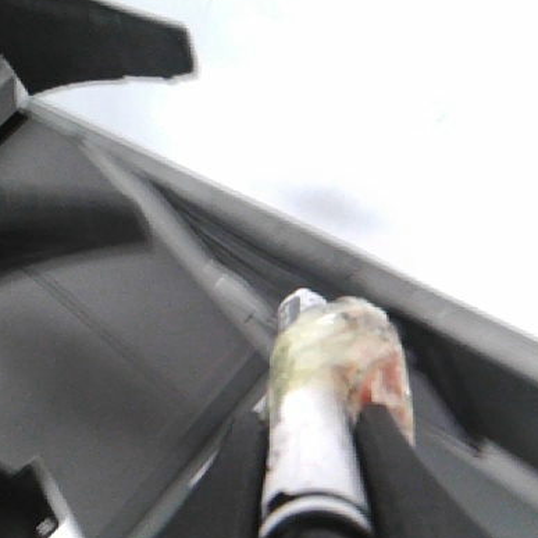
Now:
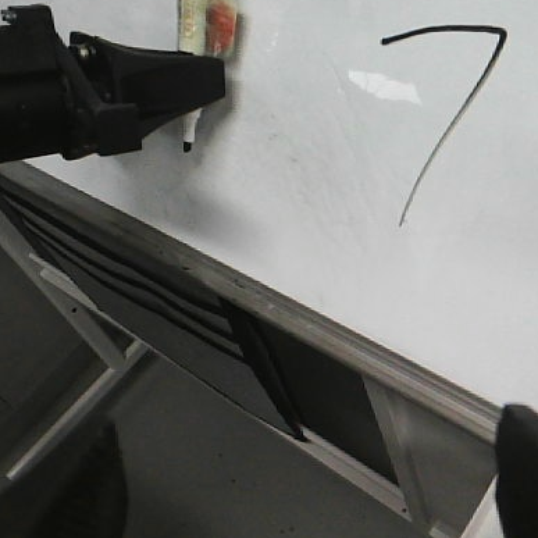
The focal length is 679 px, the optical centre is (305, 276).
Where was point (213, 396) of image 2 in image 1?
hidden
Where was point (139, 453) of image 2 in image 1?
hidden
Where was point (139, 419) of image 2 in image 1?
hidden
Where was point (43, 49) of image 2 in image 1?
moved
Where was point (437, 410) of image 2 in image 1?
out of view
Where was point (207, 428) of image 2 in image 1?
hidden
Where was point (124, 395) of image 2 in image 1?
hidden
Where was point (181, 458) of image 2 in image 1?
hidden
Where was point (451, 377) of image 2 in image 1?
out of view
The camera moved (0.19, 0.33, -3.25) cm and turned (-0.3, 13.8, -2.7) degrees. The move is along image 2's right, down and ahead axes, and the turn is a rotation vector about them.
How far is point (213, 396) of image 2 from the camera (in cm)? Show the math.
Match in image 1: hidden, so can't triangulate
Depth by eye ≈ 141.8 cm
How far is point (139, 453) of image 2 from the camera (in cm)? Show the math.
Match in image 1: hidden, so can't triangulate
Depth by eye ≈ 138.1 cm
